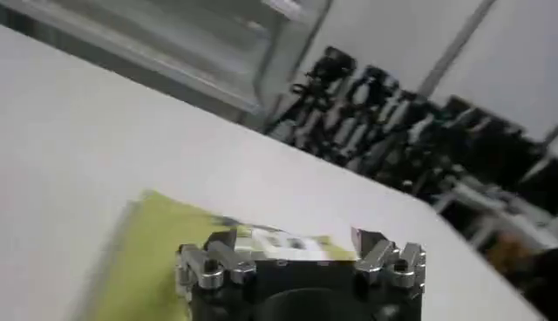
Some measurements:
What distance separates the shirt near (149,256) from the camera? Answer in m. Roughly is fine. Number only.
0.25
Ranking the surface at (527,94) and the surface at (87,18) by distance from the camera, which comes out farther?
surface at (527,94)
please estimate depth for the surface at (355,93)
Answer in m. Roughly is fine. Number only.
1.30
